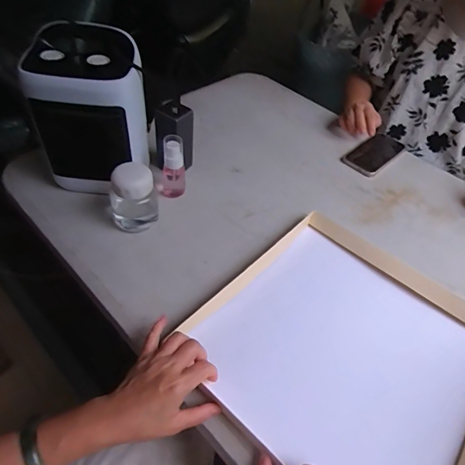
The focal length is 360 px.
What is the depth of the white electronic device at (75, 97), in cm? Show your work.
Endpoints: (85, 22), (86, 193)
True span ~ 28.2 cm
Span in the image = sqrt((86 - 85)**2 + (193 - 22)**2) = 171 px
Distance = focal length * true span / span in the image = 360 * 28.2 / 171 = 59.4 cm
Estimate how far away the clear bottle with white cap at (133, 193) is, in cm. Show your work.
Endpoints: (133, 161), (133, 232)
True span ~ 11.5 cm
Span in the image = 232 - 161 = 71 px
Distance = focal length * true span / span in the image = 360 * 11.5 / 71 = 58.3 cm
